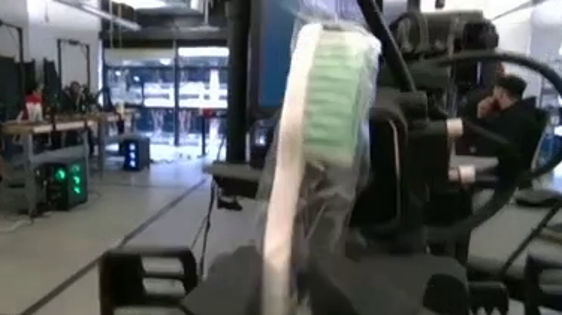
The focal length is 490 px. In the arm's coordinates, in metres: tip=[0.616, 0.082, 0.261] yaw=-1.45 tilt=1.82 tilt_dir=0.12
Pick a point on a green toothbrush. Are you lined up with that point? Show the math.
Green toothbrush: pixel (310, 127)
Spot straight below the gripper: (280, 262)
Error right in the picture ≈ 0.007 m
Error up in the picture ≈ 0.002 m
Picture right, in the arm's axes = (cos(yaw), sin(yaw)) = (cos(-1.45), sin(-1.45)) = (0.121, -0.993)
Picture up, in the arm's axes = (-sin(yaw), cos(yaw)) = (0.993, 0.121)
Move = error right × picture right + error up × picture up = 0.007 × (0.121, -0.993) + 0.002 × (0.993, 0.121) = (0.003, -0.007) m
Goal = tip + move = (0.616, 0.082) + (0.003, -0.007) = (0.619, 0.075) m
Distance to move = √(0.003² + (-0.007)²) = 0.008 m
Lined up (within 0.02 m)? 0.008 < 0.02, so yes
